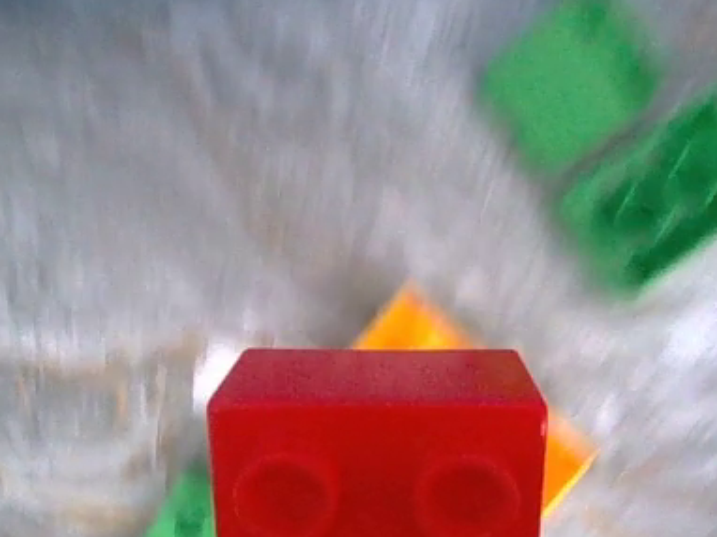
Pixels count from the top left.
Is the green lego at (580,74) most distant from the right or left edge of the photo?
left
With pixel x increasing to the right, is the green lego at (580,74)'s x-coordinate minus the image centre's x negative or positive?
positive
